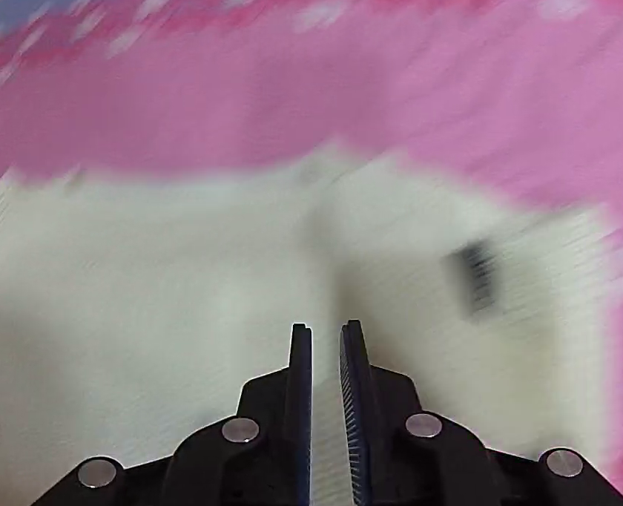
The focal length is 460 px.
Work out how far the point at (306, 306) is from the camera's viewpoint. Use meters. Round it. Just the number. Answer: 0.24
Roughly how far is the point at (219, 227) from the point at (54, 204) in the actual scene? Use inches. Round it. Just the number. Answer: 6
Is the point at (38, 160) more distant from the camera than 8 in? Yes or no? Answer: yes
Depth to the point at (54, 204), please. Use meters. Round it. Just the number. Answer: 0.33
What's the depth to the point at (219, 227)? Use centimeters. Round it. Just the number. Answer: 28
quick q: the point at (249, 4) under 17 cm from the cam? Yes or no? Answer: no
